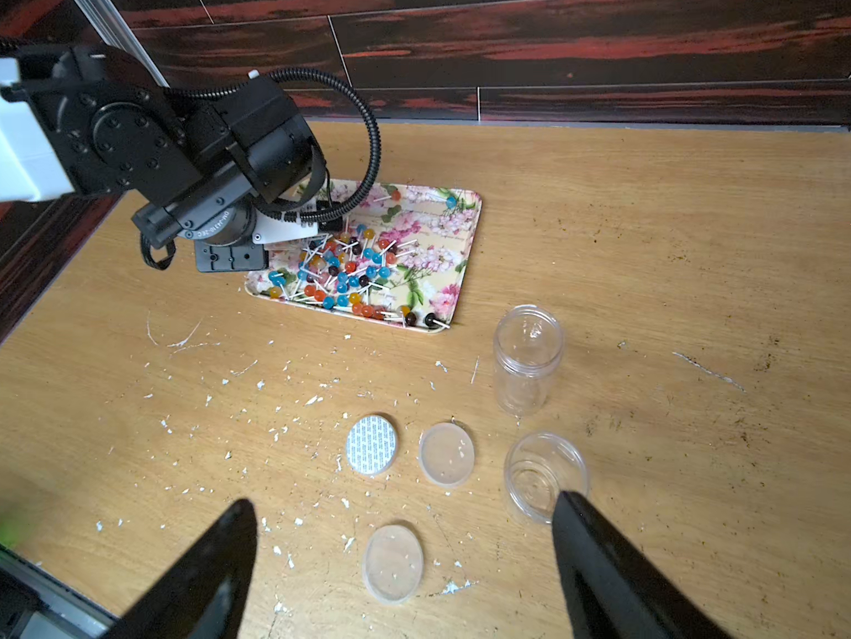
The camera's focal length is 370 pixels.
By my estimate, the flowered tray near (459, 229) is 50 cm from the camera.
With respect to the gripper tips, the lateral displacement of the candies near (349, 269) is 7 cm left.
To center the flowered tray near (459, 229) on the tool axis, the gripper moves 8 cm right and 5 cm down.
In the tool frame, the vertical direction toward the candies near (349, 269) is down.
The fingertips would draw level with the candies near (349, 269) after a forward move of 40 cm.
